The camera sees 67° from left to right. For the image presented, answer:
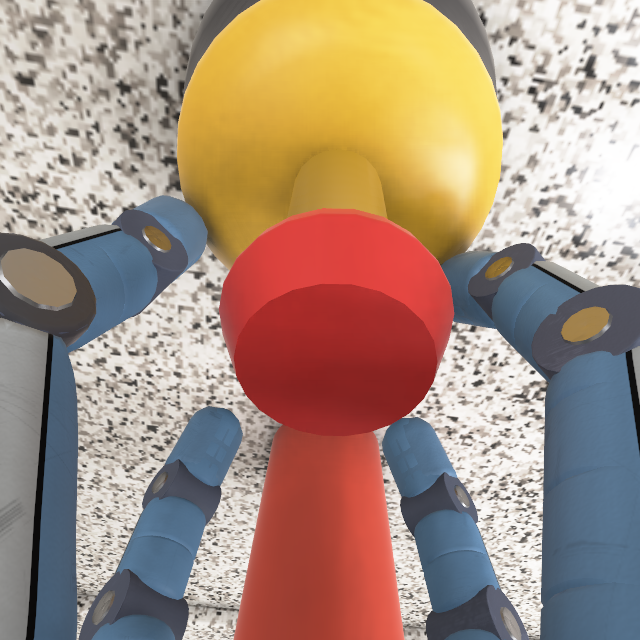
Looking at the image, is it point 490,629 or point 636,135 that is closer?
point 490,629

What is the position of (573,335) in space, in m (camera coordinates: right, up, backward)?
(0.037, -0.002, -0.071)

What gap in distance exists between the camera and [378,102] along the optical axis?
0.098m

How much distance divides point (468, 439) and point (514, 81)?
0.175m

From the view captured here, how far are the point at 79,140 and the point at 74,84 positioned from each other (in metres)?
0.019

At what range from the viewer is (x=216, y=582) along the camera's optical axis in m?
0.364

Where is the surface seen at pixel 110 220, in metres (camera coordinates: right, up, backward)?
(-0.082, 0.039, -0.190)

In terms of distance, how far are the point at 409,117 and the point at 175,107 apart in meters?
0.099

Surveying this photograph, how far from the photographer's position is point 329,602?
0.557 feet

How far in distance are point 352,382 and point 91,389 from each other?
22.1 cm

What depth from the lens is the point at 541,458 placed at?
266 millimetres

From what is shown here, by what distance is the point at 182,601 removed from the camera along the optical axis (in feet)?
0.393

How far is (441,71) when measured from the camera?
0.097m

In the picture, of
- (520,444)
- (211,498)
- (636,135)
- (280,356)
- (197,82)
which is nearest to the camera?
(280,356)

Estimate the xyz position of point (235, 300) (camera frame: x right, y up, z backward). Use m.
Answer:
(-0.011, 0.003, -0.062)

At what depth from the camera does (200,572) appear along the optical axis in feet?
1.167

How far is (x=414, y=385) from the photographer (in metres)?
0.064

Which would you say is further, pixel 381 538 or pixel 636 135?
pixel 381 538

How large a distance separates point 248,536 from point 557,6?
12.65 inches

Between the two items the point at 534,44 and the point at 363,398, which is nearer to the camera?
the point at 363,398

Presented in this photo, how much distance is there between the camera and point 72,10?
149 mm

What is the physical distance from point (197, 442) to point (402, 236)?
0.107 m

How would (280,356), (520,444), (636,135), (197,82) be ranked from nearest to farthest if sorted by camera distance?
1. (280,356)
2. (197,82)
3. (636,135)
4. (520,444)
